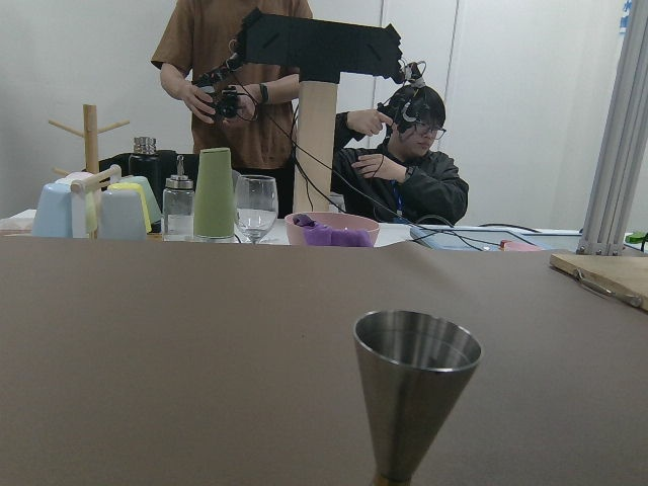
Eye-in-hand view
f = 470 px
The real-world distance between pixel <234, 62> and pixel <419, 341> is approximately 1218 millimeters.
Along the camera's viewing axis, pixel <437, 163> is 1694 millimeters out.
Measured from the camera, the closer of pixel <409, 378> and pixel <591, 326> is pixel <409, 378>.
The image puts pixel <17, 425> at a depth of 282 millimeters.
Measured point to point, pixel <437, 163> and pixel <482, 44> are 1362 millimeters apart.
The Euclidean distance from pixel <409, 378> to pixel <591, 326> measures 445 millimeters.
